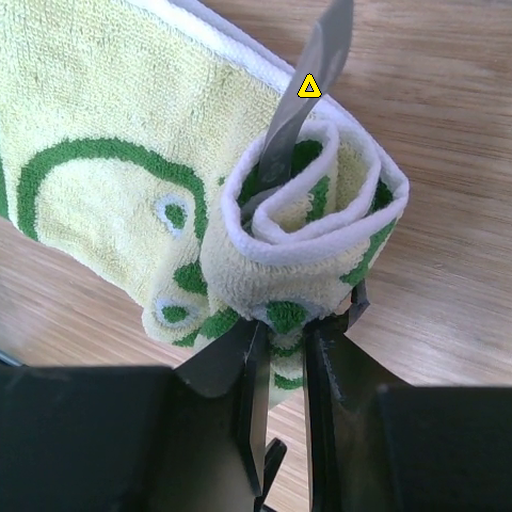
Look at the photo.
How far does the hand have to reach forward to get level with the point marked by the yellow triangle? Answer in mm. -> approx. 24 mm
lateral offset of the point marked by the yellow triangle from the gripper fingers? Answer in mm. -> 7 mm to the right
